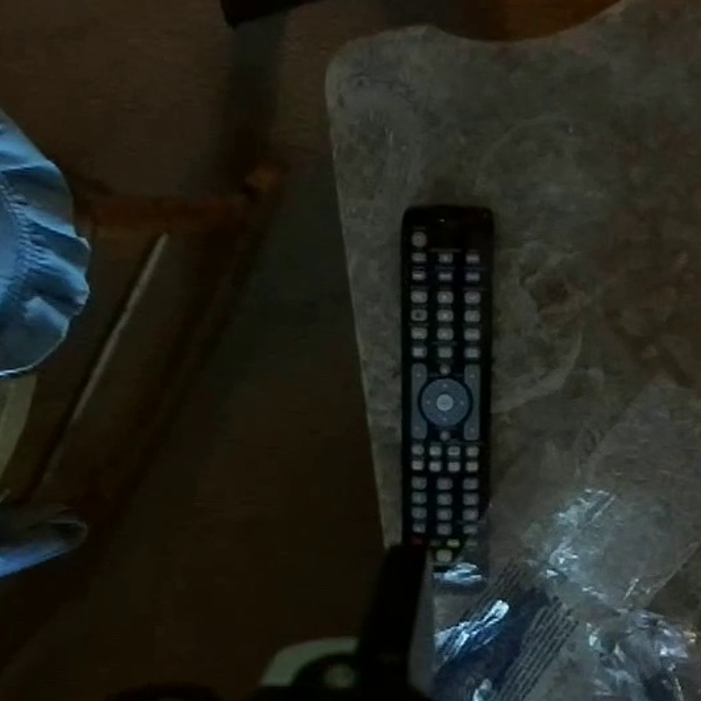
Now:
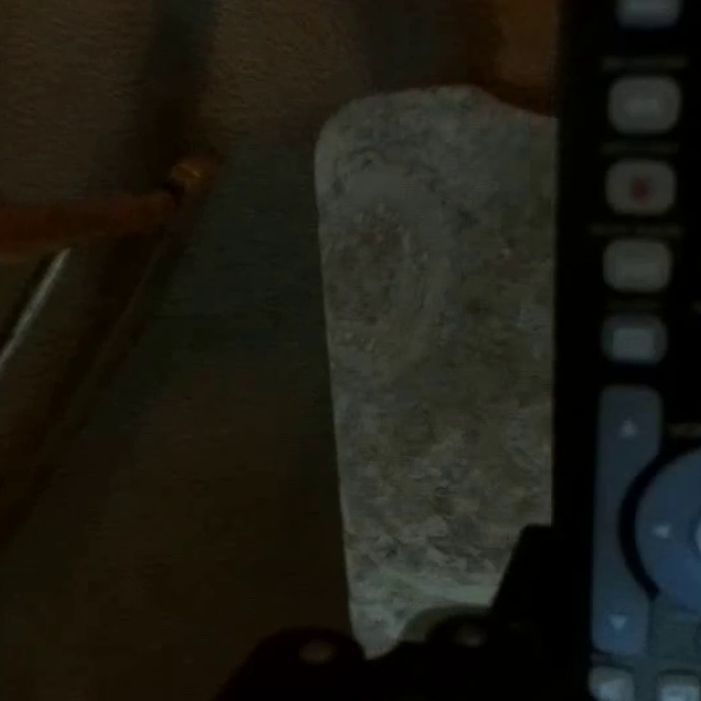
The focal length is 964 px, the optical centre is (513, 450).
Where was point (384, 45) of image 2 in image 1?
hidden
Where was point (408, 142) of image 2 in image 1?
[388, 67]
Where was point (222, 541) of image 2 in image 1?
[301, 499]
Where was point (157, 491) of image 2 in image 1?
[245, 457]
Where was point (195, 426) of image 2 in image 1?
[275, 399]
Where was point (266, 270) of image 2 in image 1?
[329, 261]
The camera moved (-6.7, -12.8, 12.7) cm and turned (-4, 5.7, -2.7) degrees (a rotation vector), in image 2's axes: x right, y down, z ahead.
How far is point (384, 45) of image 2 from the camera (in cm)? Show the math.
In image 1: hidden, so can't triangulate
Depth by eye ≈ 86.8 cm
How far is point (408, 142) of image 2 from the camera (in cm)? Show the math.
In image 1: (388, 67)
Lens distortion: small
Corrected for the turn = (388, 67) rotated by (4, -5.7, 2.7) degrees = (304, -29)
Parallax in y = -29 − 142 = -171 px
Pixels from centre = -29 − 450 = -479 px
Depth = (focal length × move down − pixels from centre × move ahead) / parallax = (964 × (-12.8) − (-479) × 12.7) / (-171) = (-12339.2 − (-6083.3)) / (-171) = -6255.9 / (-171) = 36.6 cm
